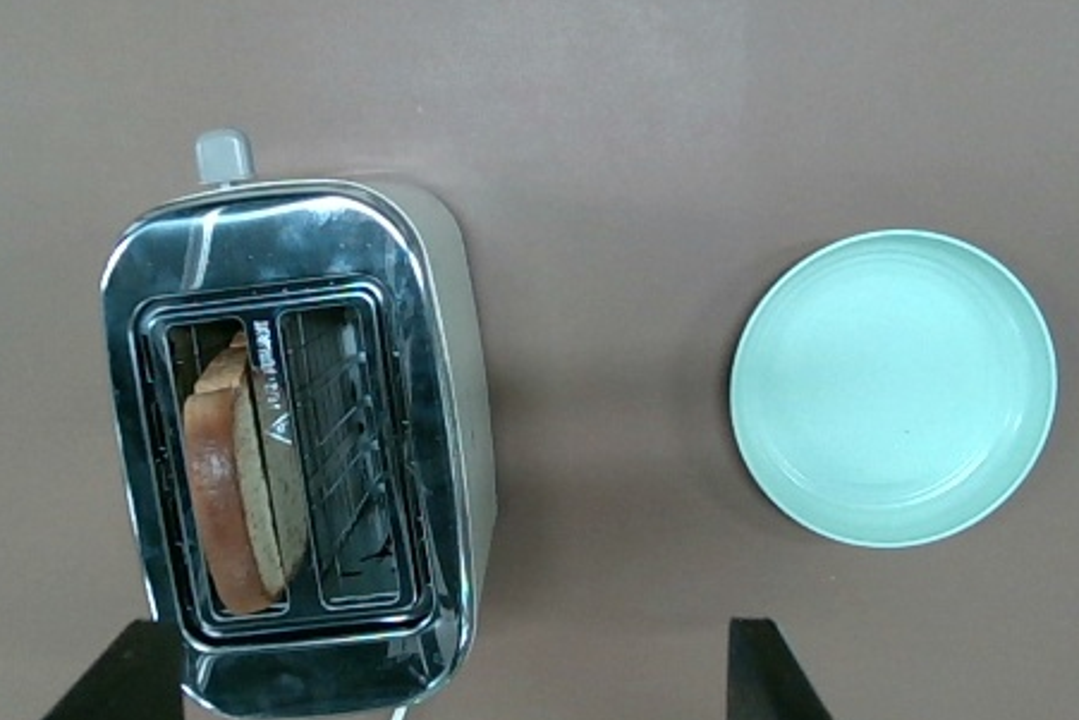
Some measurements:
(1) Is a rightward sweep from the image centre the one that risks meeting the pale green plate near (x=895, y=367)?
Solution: yes
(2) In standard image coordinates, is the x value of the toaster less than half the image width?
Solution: yes
